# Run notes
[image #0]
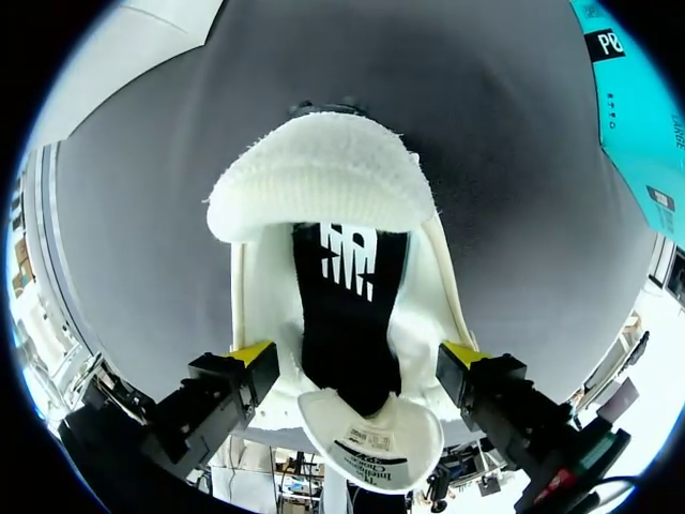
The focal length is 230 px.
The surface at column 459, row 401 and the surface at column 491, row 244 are 5.1 inches apart.
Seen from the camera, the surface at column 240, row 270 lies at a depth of 3.3 inches.
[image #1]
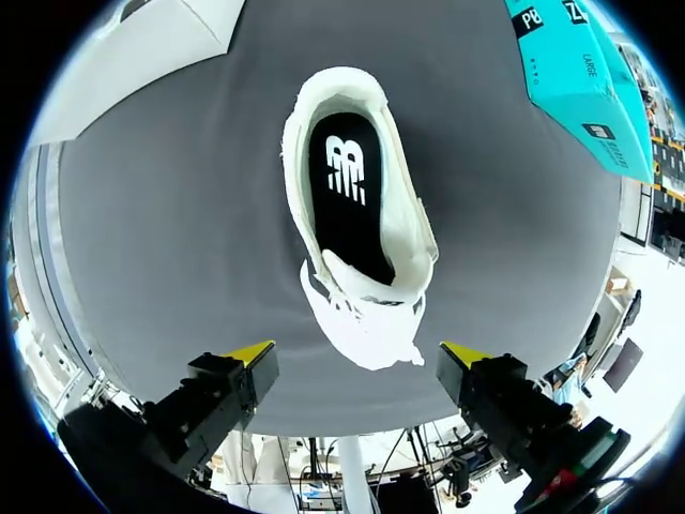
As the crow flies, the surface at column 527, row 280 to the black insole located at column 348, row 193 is 13.1 inches.
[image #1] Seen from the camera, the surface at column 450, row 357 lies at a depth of 3.5 inches.
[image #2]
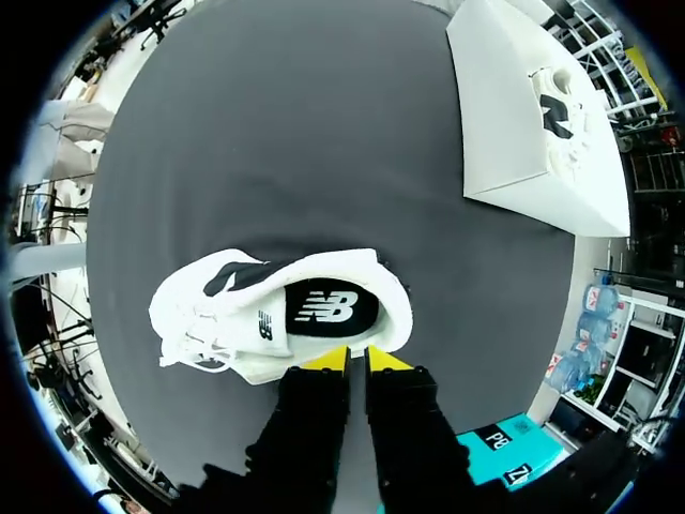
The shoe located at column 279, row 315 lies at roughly 6.1 inches from the camera.
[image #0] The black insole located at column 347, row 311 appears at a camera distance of 5.4 inches.
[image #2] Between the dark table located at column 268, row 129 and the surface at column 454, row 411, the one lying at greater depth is the surface at column 454, row 411.
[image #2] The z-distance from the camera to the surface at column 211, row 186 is 8.5 inches.
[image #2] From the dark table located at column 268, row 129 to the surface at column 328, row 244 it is 6.3 inches.
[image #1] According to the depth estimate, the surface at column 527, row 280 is 12.0 inches from the camera.
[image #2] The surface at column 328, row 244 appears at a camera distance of 9.4 inches.
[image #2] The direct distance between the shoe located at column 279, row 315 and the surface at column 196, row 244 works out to 6.5 inches.
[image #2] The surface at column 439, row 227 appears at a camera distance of 10.0 inches.
